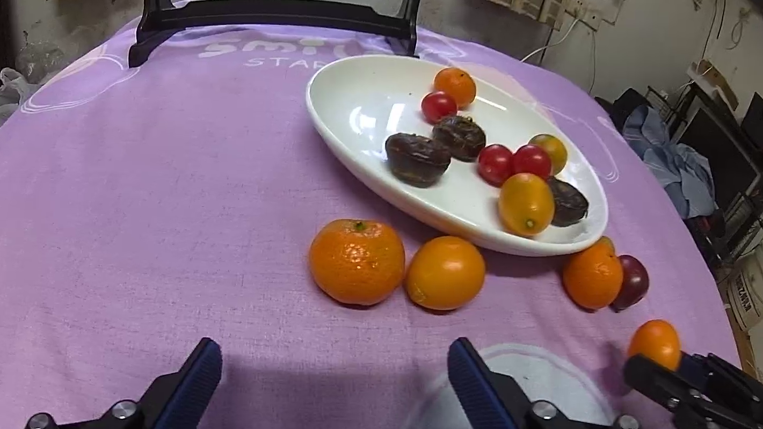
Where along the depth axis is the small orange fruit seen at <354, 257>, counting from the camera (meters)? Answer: 0.137 m
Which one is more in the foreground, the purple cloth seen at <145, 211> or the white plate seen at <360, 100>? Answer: The purple cloth
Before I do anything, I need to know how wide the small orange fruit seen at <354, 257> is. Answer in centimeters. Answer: 4.2 cm
